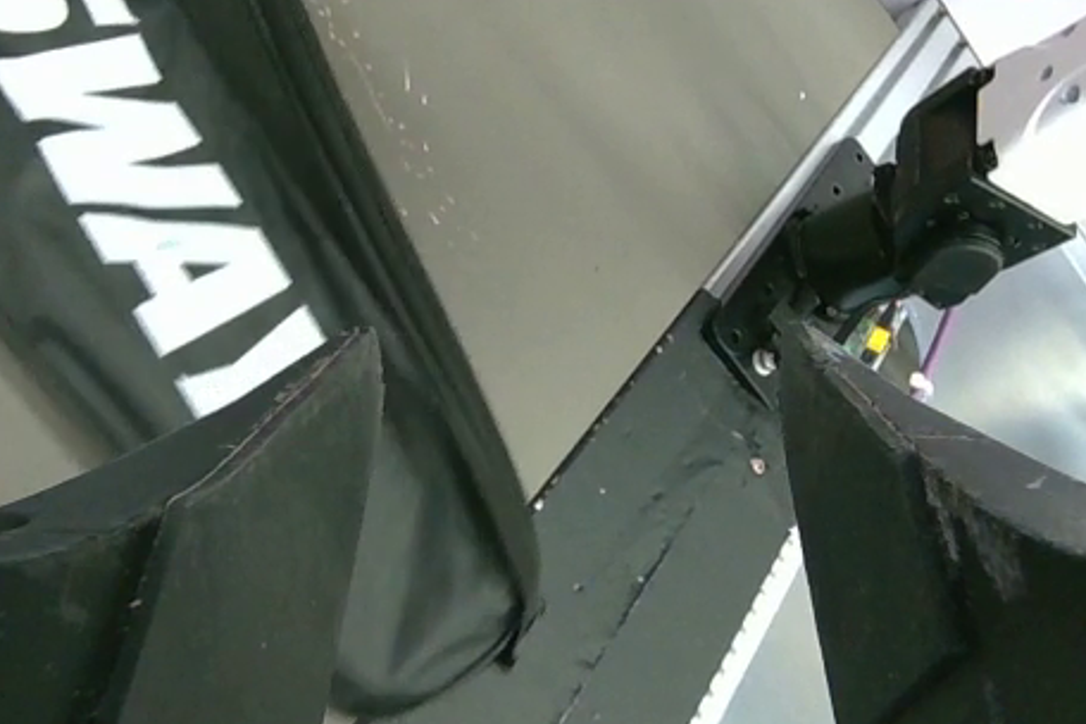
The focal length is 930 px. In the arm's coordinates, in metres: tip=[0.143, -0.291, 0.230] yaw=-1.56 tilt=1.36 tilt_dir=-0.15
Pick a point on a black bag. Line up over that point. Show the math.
Black bag: pixel (72, 86)
Spot straight below the gripper: (205, 510)
Gap right in the picture ≈ -0.072 m
Gap up in the picture ≈ 0.125 m
Picture right, in the arm's axes = (cos(yaw), sin(yaw)) = (cos(-1.56), sin(-1.56)) = (0.011, -1.000)
Picture up, in the arm's axes = (-sin(yaw), cos(yaw)) = (1.000, 0.011)
Move = gap right · picture right + gap up · picture up = -0.072 · (0.011, -1.000) + 0.125 · (1.000, 0.011) = (0.124, 0.073) m
New position = tip + move = (0.143, -0.291) + (0.124, 0.073) = (0.267, -0.218) m
Length of the move = √(0.124² + 0.073²) = 0.144 m
Already lined up (within 0.02 m)? 0.144 ≥ 0.02, so no
